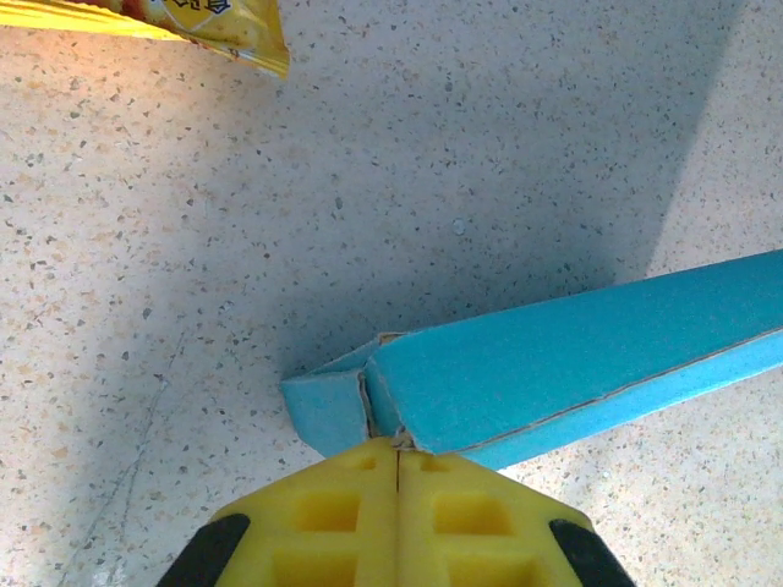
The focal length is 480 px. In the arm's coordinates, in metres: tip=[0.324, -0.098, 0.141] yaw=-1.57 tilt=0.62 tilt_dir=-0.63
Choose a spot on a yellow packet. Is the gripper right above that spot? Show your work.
Yellow packet: at (242, 29)
Where the gripper would land: (331, 411)
Gap right in the picture: about -0.023 m
Gap up in the picture: about 0.134 m
Picture right, in the arm's axes = (cos(yaw), sin(yaw)) = (cos(-1.57), sin(-1.57)) = (0.001, -1.000)
Picture up, in the arm's axes = (-sin(yaw), cos(yaw)) = (1.000, 0.001)
Move = gap right * picture right + gap up * picture up = -0.023 * (0.001, -1.000) + 0.134 * (1.000, 0.001) = (0.134, 0.023) m
Target = tip + move = (0.324, -0.098) + (0.134, 0.023) = (0.458, -0.075) m
Distance to move = sqrt(0.134^2 + 0.023^2) = 0.136 m
Lined up (within 0.02 m)? 0.136 >= 0.02, so no
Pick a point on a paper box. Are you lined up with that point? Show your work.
Paper box: at (502, 388)
Where the gripper would land: (331, 411)
Gap right in the picture: about 0.021 m
Gap up in the picture: about 0.015 m
Picture right, in the arm's axes = (cos(yaw), sin(yaw)) = (cos(-1.57), sin(-1.57)) = (0.001, -1.000)
Picture up, in the arm's axes = (-sin(yaw), cos(yaw)) = (1.000, 0.001)
Move = gap right * picture right + gap up * picture up = 0.021 * (0.001, -1.000) + 0.015 * (1.000, 0.001) = (0.015, -0.021) m
Target = tip + move = (0.324, -0.098) + (0.015, -0.021) = (0.339, -0.119) m
Distance to move = sqrt(0.015^2 + (-0.021)^2) = 0.026 m
Lined up (within 0.02 m)? 0.026 >= 0.02, so no
